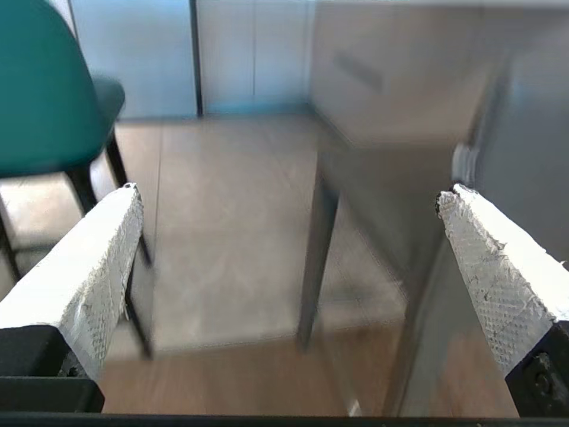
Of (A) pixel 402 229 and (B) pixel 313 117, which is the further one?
(B) pixel 313 117

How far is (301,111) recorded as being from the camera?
2559 mm

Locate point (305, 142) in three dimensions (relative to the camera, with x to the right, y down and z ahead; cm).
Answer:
(11.2, -39.3, 213.8)

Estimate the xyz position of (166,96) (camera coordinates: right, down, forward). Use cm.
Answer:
(-69.5, -68.7, 223.0)

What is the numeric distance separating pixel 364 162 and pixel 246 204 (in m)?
0.960

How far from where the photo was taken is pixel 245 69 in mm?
2327

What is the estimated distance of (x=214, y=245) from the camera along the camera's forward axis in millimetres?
1341

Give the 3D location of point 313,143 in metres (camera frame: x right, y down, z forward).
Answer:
(0.158, -0.387, 2.143)

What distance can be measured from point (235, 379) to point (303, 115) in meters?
1.910

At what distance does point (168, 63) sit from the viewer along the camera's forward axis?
213.6 cm

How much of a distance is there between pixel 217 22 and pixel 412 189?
1951mm

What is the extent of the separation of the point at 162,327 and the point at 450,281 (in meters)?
0.858

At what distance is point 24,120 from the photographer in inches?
21.80

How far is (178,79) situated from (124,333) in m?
1.635

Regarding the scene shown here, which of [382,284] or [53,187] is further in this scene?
[53,187]

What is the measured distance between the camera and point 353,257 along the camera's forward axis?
1333 mm

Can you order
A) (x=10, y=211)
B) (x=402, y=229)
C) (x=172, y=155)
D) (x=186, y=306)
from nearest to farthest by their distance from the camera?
(x=402, y=229)
(x=186, y=306)
(x=10, y=211)
(x=172, y=155)

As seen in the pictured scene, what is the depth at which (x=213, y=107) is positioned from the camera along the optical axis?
241.7 centimetres

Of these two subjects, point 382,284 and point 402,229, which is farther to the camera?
point 382,284

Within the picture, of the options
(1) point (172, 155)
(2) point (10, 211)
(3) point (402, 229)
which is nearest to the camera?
(3) point (402, 229)

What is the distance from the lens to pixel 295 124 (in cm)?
235.6

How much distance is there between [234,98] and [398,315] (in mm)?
1764

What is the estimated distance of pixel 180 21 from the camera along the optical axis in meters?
2.035
